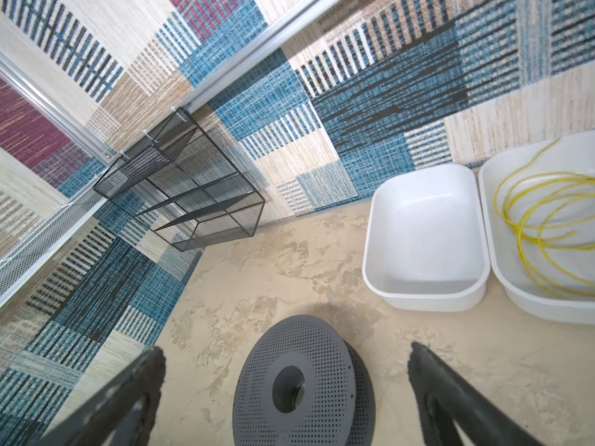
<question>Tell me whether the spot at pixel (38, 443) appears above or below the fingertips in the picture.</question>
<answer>below</answer>
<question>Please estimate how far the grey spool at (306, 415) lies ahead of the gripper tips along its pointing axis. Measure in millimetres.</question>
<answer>117 millimetres</answer>
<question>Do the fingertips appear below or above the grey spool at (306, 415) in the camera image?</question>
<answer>above</answer>
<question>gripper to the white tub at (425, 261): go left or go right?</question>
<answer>right</answer>
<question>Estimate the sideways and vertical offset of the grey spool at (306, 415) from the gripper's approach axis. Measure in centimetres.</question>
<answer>right: 2.8 centimetres; down: 26.3 centimetres</answer>
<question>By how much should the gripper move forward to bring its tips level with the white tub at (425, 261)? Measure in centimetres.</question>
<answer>28.4 centimetres</answer>
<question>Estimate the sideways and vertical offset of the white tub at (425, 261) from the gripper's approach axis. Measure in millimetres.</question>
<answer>right: 238 millimetres; down: 160 millimetres</answer>
